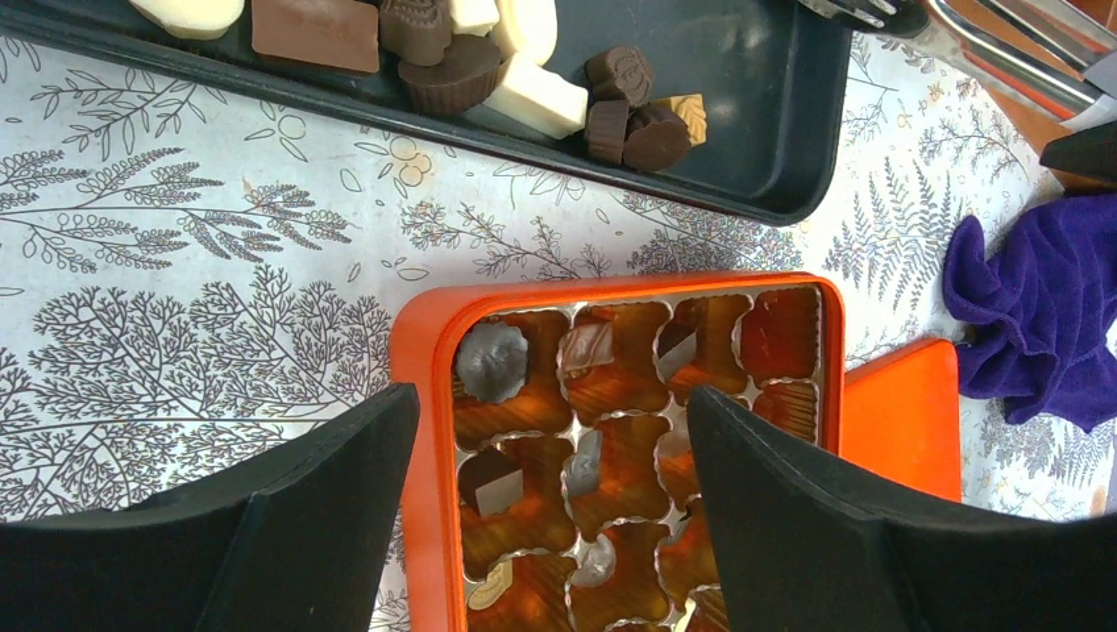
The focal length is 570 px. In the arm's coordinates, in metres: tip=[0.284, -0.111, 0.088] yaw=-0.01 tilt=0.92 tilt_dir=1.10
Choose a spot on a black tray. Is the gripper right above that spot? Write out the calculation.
Black tray: at (754, 53)
Where the gripper would land: (469, 364)
Gap right in the picture ≈ 0.160 m
Gap up in the picture ≈ 0.143 m
Picture right, in the arm's axes = (cos(yaw), sin(yaw)) = (cos(-0.01), sin(-0.01)) = (1.000, -0.010)
Picture up, in the arm's axes = (-sin(yaw), cos(yaw)) = (0.010, 1.000)
Move = gap right * picture right + gap up * picture up = 0.160 * (1.000, -0.010) + 0.143 * (0.010, 1.000) = (0.161, 0.141) m
Goal = tip + move = (0.284, -0.111) + (0.161, 0.141) = (0.445, 0.030) m
Distance to move = sqrt(0.161^2 + 0.141^2) = 0.214 m
Lined up (within 0.02 m)? 0.214 >= 0.02, so no
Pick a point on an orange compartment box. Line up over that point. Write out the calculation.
Orange compartment box: at (789, 336)
Where the gripper would land: (469, 364)
Gap right in the picture ≈ 0.146 m
Gap up in the picture ≈ 0.003 m
Picture right, in the arm's axes = (cos(yaw), sin(yaw)) = (cos(-0.01), sin(-0.01)) = (1.000, -0.010)
Picture up, in the arm's axes = (-sin(yaw), cos(yaw)) = (0.010, 1.000)
Move = gap right * picture right + gap up * picture up = 0.146 * (1.000, -0.010) + 0.003 * (0.010, 1.000) = (0.146, 0.002) m
Goal = tip + move = (0.284, -0.111) + (0.146, 0.002) = (0.430, -0.109) m
Distance to move = sqrt(0.146^2 + 0.002^2) = 0.146 m
Lined up before the move (within 0.02 m)? 0.146 >= 0.02, so no
